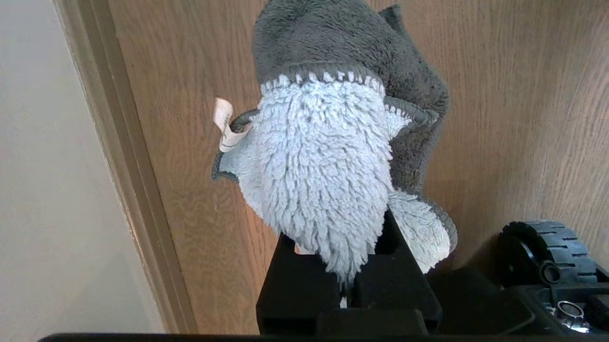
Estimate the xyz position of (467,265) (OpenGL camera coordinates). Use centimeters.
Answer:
(29.6, -16.6, -56.5)

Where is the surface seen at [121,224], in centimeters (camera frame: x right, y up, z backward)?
(-26.0, -7.0, -43.4)

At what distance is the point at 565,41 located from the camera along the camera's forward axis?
0.404 metres

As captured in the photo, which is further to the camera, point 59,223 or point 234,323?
point 234,323

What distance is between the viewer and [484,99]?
435mm

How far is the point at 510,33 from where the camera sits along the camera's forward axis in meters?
0.400

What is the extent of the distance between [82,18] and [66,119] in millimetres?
118

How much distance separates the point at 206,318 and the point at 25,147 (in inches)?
17.91

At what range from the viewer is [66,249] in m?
0.347

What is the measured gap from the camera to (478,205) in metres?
0.512

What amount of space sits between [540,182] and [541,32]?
0.230m

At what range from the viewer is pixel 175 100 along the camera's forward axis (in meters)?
0.428

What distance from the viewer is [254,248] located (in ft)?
1.789

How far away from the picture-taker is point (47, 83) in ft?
1.043

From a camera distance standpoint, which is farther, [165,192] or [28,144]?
[165,192]

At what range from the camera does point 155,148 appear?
1.501 ft

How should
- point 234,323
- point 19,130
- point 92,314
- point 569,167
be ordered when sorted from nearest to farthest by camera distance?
1. point 19,130
2. point 92,314
3. point 569,167
4. point 234,323

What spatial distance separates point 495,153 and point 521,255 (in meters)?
0.154

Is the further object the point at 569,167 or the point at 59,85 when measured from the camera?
the point at 569,167

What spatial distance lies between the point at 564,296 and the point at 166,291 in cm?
56.9

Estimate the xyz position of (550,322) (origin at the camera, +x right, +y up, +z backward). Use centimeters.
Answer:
(24.8, -15.0, -31.3)

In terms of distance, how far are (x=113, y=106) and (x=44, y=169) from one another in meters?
0.118

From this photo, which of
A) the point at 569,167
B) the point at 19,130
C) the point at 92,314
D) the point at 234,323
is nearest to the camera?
the point at 19,130
